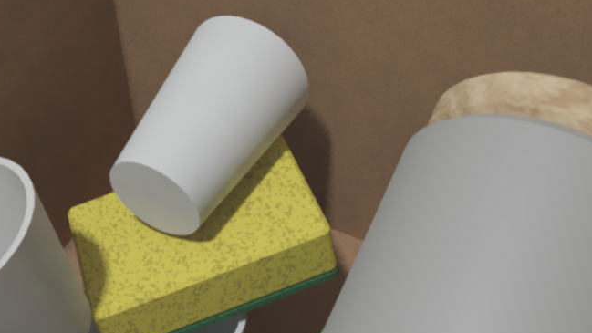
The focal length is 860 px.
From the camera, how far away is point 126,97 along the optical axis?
1.739 feet

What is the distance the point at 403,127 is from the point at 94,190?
0.665 feet

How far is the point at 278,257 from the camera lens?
38.9 cm

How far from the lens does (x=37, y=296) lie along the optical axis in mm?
327

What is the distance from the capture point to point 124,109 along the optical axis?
533 mm

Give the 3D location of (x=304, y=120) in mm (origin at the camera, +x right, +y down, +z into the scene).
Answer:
(5, -25, 478)

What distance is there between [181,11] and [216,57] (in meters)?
0.080

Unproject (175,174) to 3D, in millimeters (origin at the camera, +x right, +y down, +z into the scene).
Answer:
(-51, 3, 362)

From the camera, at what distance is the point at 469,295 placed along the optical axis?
0.678ft

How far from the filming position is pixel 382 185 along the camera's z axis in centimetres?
48.5

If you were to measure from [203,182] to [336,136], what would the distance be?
125 millimetres

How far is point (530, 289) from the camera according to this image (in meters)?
0.206

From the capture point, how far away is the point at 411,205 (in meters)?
0.231

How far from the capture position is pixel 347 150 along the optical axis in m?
0.478

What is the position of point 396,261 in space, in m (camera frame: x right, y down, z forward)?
(0.026, 0.024, 0.222)
